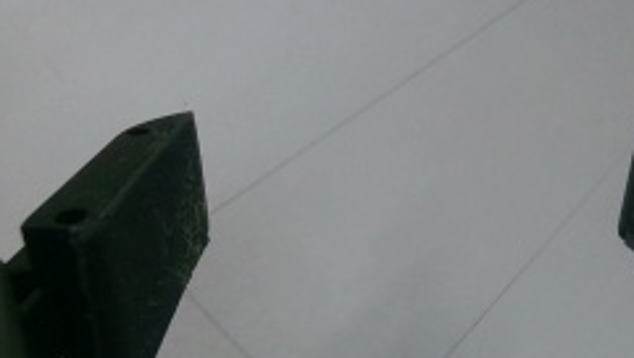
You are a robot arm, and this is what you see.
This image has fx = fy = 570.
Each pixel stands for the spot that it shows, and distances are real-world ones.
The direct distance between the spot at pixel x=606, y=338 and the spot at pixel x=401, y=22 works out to 18 cm.
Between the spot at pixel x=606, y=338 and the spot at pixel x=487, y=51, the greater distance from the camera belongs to the spot at pixel x=487, y=51.
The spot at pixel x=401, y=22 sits 28 cm from the camera.
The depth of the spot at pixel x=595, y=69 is 26 cm.
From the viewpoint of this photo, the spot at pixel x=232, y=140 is 23 cm away.
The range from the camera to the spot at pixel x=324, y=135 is 23 cm.
